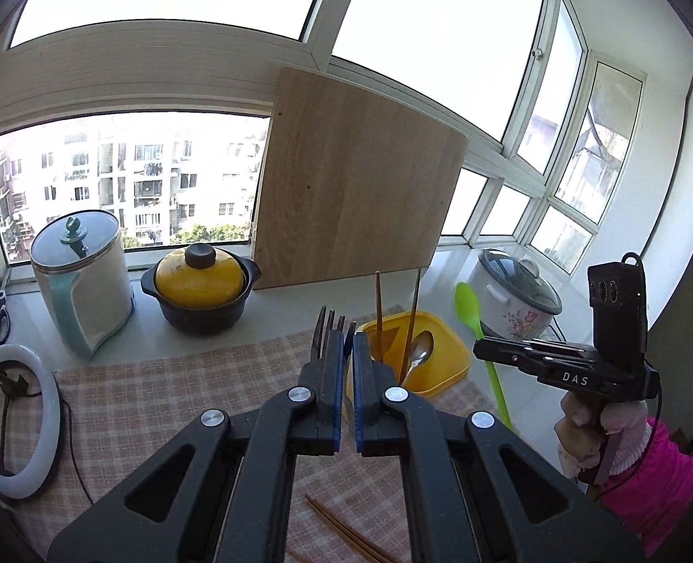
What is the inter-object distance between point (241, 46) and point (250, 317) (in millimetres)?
462

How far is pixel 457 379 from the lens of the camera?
11.66 inches

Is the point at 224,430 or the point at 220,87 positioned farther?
the point at 220,87

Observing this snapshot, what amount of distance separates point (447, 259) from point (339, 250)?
511mm

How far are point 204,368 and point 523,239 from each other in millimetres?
1855

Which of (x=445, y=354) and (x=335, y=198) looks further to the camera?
(x=335, y=198)

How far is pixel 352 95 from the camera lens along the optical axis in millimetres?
425

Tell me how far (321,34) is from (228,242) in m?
0.474

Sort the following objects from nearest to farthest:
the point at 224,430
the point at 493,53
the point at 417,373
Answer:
the point at 224,430 → the point at 417,373 → the point at 493,53

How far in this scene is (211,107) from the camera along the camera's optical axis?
362 millimetres

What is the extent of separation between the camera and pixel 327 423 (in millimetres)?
71

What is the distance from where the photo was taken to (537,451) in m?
0.363

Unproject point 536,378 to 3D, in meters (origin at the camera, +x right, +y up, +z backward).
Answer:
(0.464, -0.244, -0.541)

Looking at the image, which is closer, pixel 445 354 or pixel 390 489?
pixel 390 489

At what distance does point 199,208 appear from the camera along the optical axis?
50.4 cm

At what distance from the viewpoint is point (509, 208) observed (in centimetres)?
133.9

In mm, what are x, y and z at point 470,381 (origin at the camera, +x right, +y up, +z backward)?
(242, -197, -483)

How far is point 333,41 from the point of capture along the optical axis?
1.189ft

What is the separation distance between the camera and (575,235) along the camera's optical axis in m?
1.312

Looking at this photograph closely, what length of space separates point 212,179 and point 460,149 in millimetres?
631

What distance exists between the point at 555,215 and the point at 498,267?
1.282 m

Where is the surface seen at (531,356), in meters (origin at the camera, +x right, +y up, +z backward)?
(0.147, -0.061, -0.182)

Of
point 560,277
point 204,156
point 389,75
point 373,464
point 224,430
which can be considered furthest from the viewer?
point 560,277
